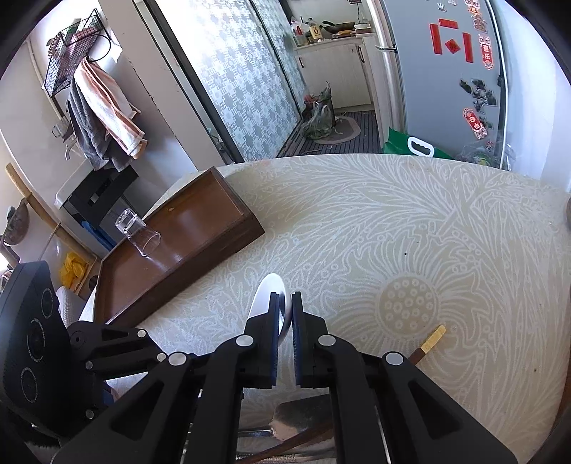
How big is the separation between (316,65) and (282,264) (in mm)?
1965

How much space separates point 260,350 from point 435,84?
0.743m

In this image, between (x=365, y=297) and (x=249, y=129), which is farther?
(x=249, y=129)

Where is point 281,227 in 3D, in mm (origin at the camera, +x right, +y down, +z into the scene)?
(-3, -13, 226)

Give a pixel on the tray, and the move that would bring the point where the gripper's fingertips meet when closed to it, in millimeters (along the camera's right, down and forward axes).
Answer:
(200, 228), offset (-108, -51, 133)

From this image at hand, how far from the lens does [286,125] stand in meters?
1.366

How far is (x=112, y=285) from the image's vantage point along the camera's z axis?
0.269 metres

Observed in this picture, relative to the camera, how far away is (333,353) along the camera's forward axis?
72mm

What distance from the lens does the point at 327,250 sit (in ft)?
0.618

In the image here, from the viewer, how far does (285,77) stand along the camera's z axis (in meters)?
1.310

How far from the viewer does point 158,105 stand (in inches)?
19.72

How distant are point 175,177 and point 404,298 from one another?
2.829ft

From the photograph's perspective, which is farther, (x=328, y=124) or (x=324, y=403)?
(x=328, y=124)

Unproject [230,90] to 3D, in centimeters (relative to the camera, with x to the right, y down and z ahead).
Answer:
(-25.7, -71.5, 83.8)

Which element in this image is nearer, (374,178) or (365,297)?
(365,297)

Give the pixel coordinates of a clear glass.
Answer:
(137, 232)

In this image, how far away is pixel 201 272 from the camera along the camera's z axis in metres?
0.219

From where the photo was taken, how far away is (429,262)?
145 mm

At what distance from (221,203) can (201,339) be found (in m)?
0.174
